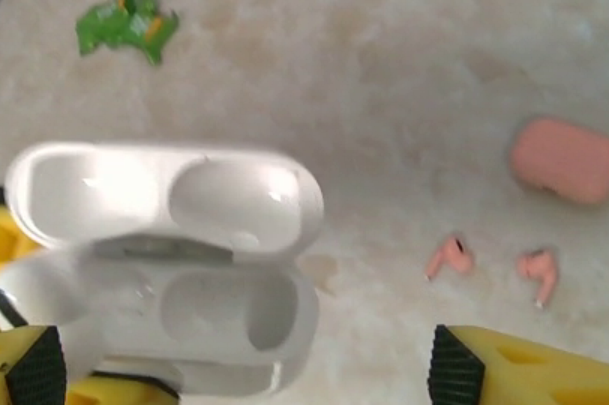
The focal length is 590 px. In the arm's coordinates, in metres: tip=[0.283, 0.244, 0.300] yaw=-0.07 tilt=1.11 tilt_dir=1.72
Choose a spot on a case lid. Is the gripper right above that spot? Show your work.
Case lid: at (249, 204)
Going straight down, the gripper lands at: (280, 374)
Offset right in the image ≈ -0.001 m
Offset up in the image ≈ 0.028 m
Image right, in the arm's axes = (cos(yaw), sin(yaw)) = (cos(-0.07), sin(-0.07)) = (0.998, -0.070)
Image up, in the arm's axes = (-sin(yaw), cos(yaw)) = (0.070, 0.998)
Move = offset right × image right + offset up × image up = -0.001 × (0.998, -0.070) + 0.028 × (0.070, 0.998) = (0.001, 0.028) m
Goal = tip + move = (0.283, 0.244) + (0.001, 0.028) = (0.284, 0.272) m
Distance to move = √(0.001² + 0.028²) = 0.028 m
Lined up (within 0.02 m)? 0.028 ≥ 0.02, so no
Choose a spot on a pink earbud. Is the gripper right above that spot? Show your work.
Pink earbud: at (536, 264)
Going straight down, the gripper lands at: (280, 374)
Offset right in the image ≈ 0.062 m
Offset up in the image ≈ 0.108 m
Image right, in the arm's axes = (cos(yaw), sin(yaw)) = (cos(-0.07), sin(-0.07)) = (0.998, -0.070)
Image up, in the arm's axes = (-sin(yaw), cos(yaw)) = (0.070, 0.998)
Move = offset right × image right + offset up × image up = 0.062 × (0.998, -0.070) + 0.108 × (0.070, 0.998) = (0.069, 0.103) m
Goal = tip + move = (0.283, 0.244) + (0.069, 0.103) = (0.352, 0.347) m
Distance to move = √(0.069² + 0.103²) = 0.124 m
Lined up (within 0.02 m)? 0.124 ≥ 0.02, so no
